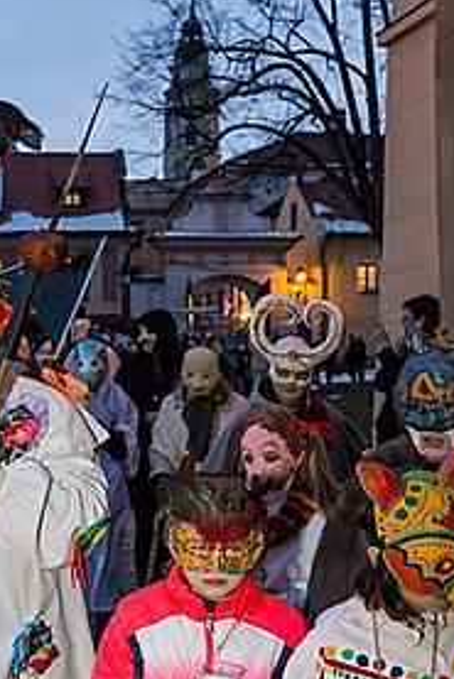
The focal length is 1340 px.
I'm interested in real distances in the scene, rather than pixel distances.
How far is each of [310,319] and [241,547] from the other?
2.62 m

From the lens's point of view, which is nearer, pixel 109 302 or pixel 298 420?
pixel 298 420

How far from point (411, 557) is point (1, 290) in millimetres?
1875

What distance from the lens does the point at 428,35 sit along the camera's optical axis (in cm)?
1259

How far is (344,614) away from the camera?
9.98 ft

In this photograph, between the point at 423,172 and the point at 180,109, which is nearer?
the point at 423,172

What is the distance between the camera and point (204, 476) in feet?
11.1

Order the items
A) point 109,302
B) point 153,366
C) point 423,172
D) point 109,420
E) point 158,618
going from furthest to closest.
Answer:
point 109,302 > point 423,172 > point 153,366 > point 109,420 > point 158,618

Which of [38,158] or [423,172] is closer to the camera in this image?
[423,172]

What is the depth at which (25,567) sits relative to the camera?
12.6 feet

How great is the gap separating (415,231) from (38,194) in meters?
30.8

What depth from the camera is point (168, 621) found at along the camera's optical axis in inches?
131

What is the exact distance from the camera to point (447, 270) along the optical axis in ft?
27.9

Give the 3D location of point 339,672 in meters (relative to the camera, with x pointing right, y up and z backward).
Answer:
(0.24, -0.72, -2.95)

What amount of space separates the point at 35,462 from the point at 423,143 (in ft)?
32.6

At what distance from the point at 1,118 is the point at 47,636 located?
1.73m

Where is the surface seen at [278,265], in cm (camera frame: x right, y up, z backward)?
(182, 263, -4762)

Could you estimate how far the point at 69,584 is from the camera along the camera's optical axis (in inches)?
160

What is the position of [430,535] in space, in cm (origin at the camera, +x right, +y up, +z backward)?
(42, -41, -285)

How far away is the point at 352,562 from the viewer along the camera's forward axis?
4.24 metres

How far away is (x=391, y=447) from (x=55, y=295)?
1.30 meters

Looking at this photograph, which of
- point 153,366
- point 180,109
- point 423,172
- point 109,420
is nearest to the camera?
point 109,420

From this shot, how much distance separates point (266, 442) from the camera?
4.77 meters
